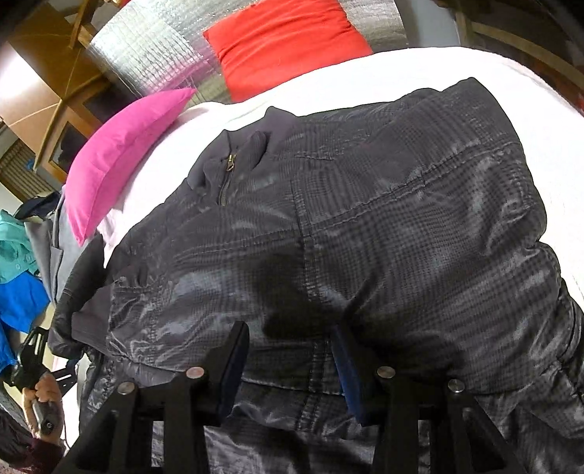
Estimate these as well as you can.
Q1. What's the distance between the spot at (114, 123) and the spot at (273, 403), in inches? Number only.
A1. 23

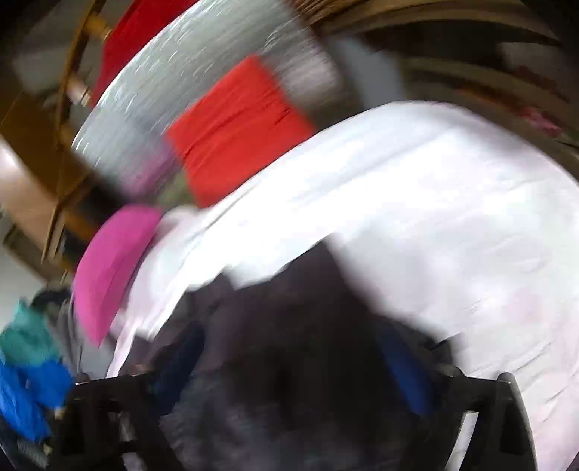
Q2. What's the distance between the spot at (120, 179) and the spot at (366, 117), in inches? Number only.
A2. 37

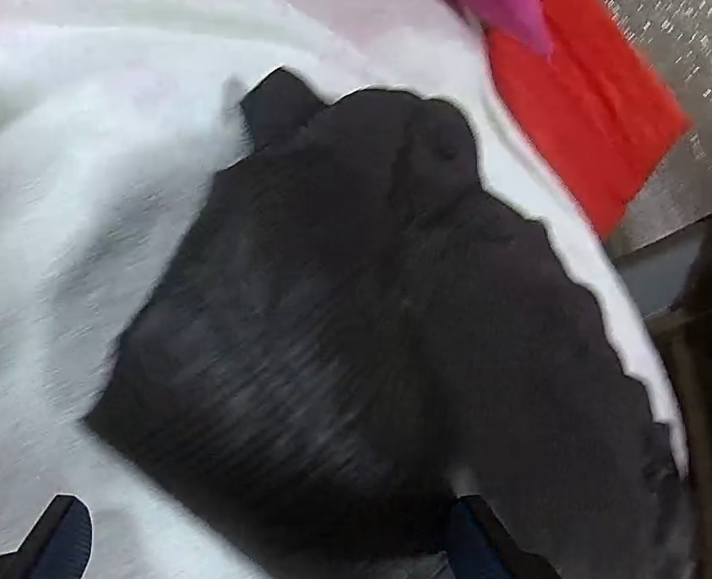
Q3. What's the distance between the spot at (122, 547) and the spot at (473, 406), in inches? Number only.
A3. 4

